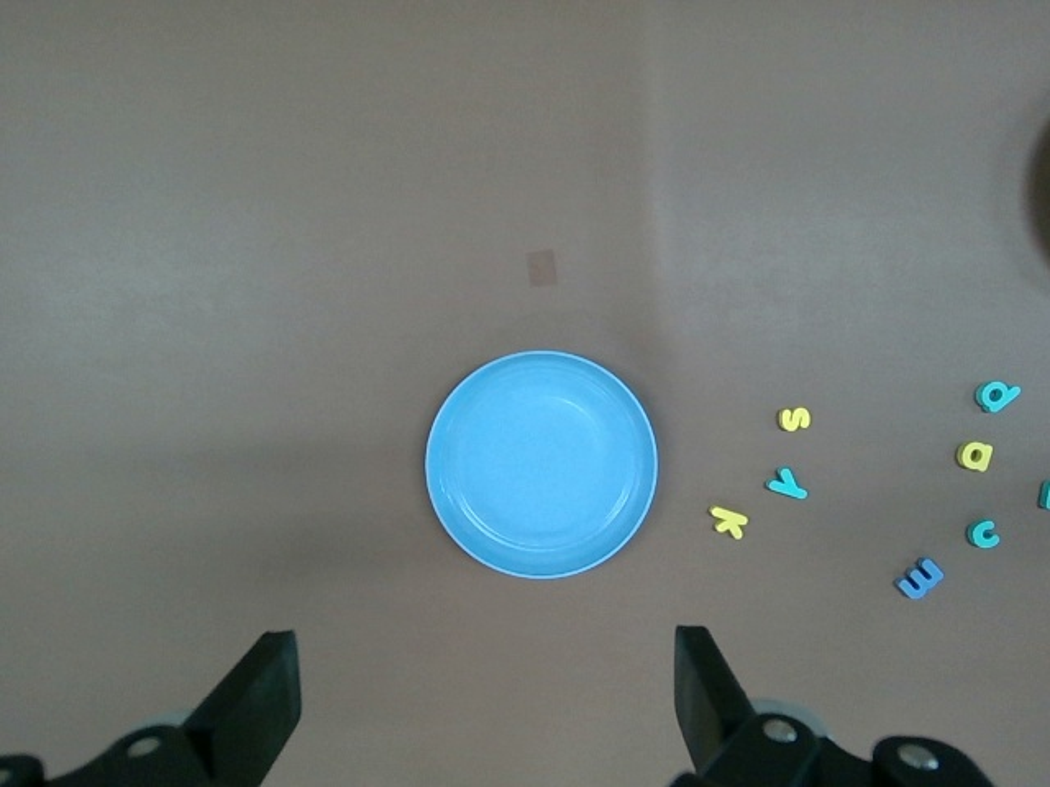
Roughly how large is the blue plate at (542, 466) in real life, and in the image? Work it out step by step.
True size ~ 19.7 cm
Edges: (425, 465), (657, 465)
Size in pixels = 657 - 425 = 232 px
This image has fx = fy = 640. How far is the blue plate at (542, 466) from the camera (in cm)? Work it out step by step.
Depth = focal length * true size / size in pixels = 640 * 19.7 / 232 = 54.3 cm
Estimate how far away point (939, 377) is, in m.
0.56
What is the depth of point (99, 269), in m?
0.55
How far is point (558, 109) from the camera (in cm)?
53.7
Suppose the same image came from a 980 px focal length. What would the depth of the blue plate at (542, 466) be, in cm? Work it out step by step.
Depth = focal length * true size / size in pixels = 980 * 19.7 / 232 = 83.2 cm
